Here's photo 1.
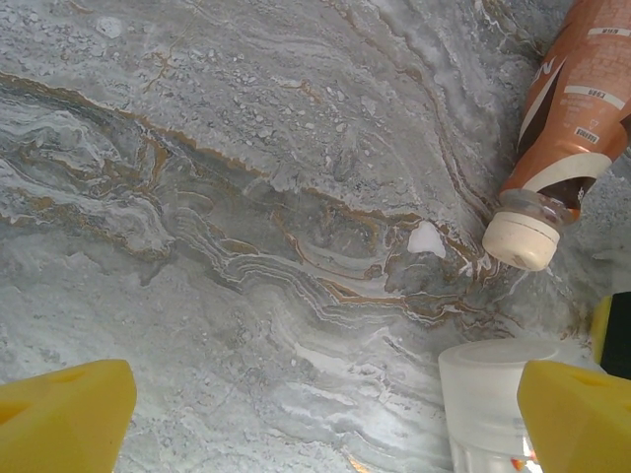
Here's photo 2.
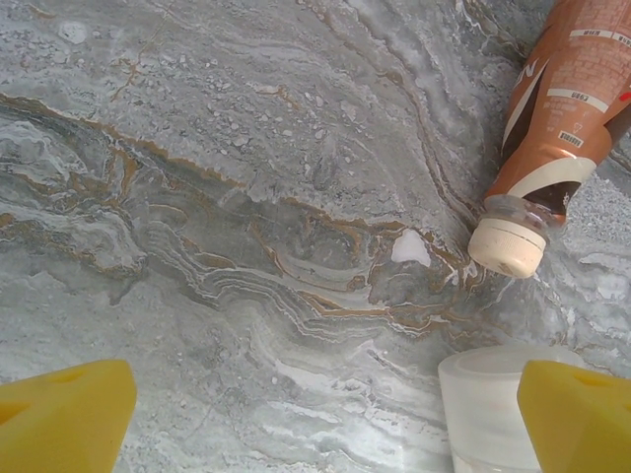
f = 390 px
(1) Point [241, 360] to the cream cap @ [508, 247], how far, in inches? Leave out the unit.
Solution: 5.0
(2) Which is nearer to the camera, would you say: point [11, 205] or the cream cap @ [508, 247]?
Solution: point [11, 205]
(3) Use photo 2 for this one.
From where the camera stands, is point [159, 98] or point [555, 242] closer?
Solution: point [159, 98]
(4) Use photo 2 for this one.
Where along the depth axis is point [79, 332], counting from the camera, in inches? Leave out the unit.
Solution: 5.8
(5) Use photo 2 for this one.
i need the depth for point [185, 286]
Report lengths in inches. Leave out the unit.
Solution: 6.4
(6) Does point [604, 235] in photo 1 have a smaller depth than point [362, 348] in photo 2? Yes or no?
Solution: no
